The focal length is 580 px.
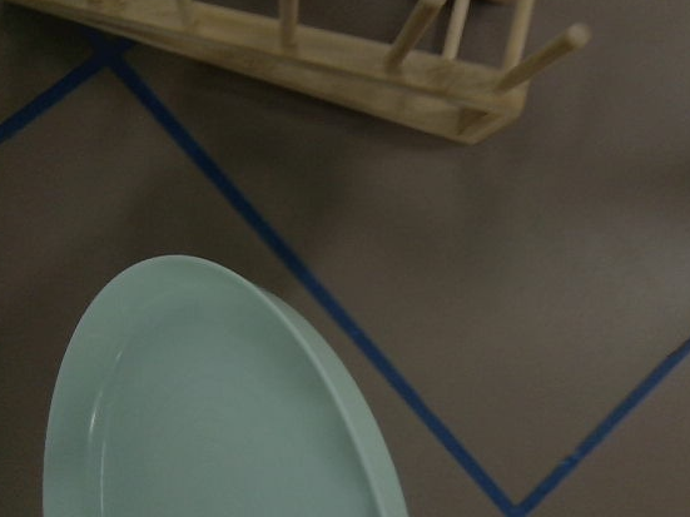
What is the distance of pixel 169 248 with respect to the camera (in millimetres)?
369

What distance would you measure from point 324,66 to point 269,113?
0.265 ft

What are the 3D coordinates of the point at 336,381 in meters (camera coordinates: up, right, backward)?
(-0.035, -0.003, -0.167)

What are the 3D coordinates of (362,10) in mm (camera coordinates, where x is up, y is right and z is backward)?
(159, 11, -376)

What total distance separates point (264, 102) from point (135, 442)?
22.2 cm

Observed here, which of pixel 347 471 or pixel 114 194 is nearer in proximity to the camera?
pixel 347 471

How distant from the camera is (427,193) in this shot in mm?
380

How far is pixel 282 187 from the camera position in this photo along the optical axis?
14.70 inches

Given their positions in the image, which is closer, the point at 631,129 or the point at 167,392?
the point at 167,392

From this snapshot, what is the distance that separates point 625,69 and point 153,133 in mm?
319

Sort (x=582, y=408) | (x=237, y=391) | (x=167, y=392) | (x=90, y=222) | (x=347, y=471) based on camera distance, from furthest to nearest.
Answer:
(x=582, y=408) → (x=90, y=222) → (x=167, y=392) → (x=237, y=391) → (x=347, y=471)

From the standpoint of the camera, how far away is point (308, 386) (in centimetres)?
18.9

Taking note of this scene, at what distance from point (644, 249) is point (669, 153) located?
7.1 cm

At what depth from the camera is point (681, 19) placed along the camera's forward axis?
0.404m

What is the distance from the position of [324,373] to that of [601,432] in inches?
11.84

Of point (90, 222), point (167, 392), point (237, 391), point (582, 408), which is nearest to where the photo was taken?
point (237, 391)

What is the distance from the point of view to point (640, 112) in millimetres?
400

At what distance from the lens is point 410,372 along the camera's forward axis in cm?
37.6

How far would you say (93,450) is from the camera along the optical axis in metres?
0.255

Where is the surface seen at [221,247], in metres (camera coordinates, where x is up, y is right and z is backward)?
(0.007, -0.078, -0.370)

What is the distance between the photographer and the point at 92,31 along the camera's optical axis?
1.191ft

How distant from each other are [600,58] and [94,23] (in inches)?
12.78

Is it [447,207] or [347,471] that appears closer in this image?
[347,471]
